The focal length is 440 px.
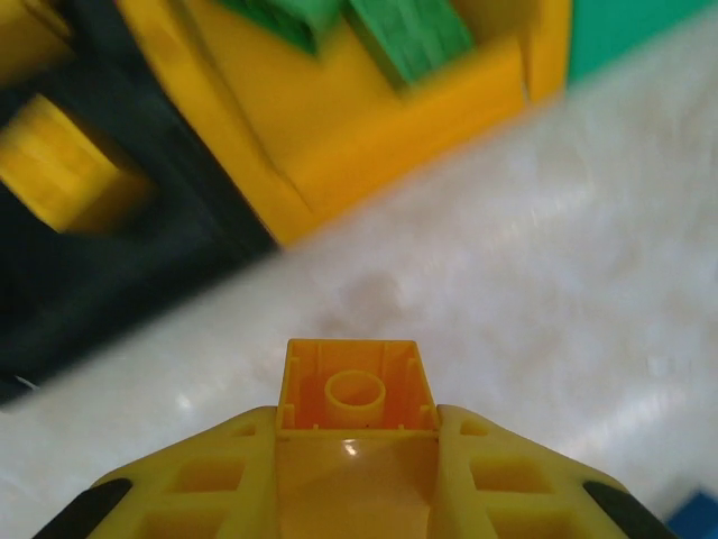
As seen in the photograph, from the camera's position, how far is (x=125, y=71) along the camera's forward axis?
116 millimetres

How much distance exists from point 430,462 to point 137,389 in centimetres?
16.5

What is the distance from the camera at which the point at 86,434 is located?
7.59 inches

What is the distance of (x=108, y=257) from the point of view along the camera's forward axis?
19.2cm

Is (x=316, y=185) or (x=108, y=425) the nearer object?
(x=316, y=185)

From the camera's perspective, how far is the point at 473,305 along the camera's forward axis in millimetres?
193

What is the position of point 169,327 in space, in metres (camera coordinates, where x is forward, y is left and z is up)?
(0.194, 0.080, -0.024)

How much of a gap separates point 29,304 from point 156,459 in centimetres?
16.2

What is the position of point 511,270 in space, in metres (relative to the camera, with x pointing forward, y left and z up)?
(0.193, -0.070, 0.001)

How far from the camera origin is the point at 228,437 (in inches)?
3.04

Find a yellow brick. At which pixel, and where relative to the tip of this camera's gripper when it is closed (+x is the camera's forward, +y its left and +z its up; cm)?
(62, 168), offset (5.9, 10.2, 7.1)

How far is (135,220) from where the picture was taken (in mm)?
192

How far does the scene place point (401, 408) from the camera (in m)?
0.100

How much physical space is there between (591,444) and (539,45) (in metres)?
0.163

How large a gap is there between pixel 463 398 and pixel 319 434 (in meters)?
0.132

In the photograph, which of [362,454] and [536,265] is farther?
[536,265]

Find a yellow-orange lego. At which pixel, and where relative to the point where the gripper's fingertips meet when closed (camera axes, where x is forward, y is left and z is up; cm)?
(357, 387), offset (0.2, 0.0, 0.9)

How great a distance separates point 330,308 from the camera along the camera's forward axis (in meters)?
0.193

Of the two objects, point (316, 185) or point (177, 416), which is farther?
point (177, 416)

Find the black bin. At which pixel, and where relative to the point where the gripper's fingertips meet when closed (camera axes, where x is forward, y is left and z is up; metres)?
(125, 282), offset (0.057, 0.079, 0.031)
